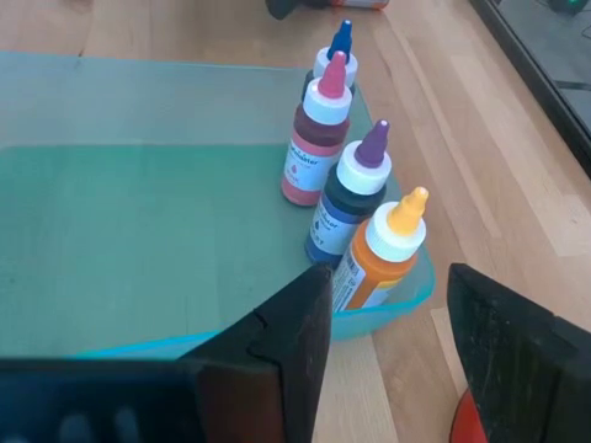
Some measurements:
Which is nearer to bumping into the bottom border of the picture: the pink bottle near (323, 110) or the yellow-orange bottle near (381, 256)?
The yellow-orange bottle.

In photo terms, if a rope tied to the translucent teal tray near (132, 228) is pulled leftwards, does the translucent teal tray near (132, 228) move away from the centre or toward the centre?
Away from the centre.

Using top-left origin pixel coordinates, which of the pink bottle near (323, 110) or the yellow-orange bottle near (381, 256) has the minimum vertical coordinate?
The pink bottle.

